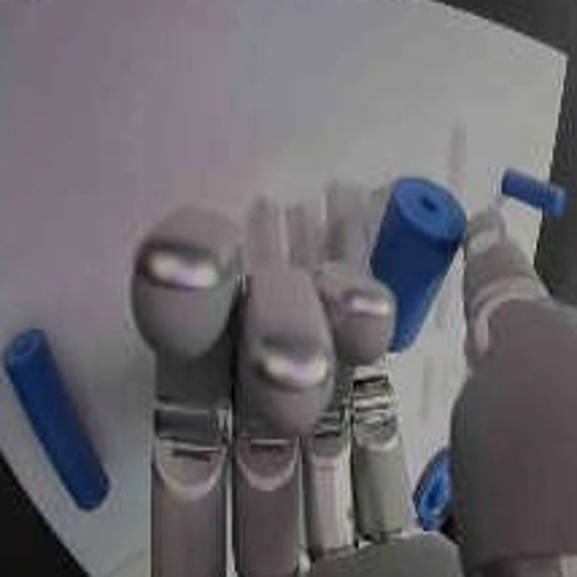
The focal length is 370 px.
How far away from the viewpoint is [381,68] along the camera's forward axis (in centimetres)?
14.2

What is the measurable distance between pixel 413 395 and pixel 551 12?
0.843 ft

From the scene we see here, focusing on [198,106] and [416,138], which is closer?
[198,106]

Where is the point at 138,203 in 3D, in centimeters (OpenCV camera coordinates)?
(-4.8, -2.2, 11.4)

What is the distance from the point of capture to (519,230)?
242mm

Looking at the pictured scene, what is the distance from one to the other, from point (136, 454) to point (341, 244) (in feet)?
0.359

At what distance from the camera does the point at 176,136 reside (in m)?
0.114

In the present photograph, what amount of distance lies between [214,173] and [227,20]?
41mm

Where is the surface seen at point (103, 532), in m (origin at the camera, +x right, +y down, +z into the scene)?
(-0.084, 0.077, 0.136)

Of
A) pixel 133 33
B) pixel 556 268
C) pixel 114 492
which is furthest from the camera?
pixel 556 268

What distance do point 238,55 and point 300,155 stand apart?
38mm

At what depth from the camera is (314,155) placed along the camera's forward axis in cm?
14.0

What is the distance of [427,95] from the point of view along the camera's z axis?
0.158m

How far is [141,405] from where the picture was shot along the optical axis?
0.438ft

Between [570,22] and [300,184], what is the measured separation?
0.902ft

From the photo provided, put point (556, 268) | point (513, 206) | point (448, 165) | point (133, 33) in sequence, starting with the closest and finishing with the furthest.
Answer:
point (133, 33) → point (448, 165) → point (513, 206) → point (556, 268)

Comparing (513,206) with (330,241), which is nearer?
(330,241)

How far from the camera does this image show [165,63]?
0.105m

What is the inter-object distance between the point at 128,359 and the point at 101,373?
0.010 meters

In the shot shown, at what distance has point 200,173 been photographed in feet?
0.399

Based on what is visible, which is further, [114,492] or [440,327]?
[440,327]

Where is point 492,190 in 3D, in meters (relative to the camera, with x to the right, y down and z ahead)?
(0.128, -0.054, 0.205)

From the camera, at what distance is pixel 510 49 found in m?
0.178
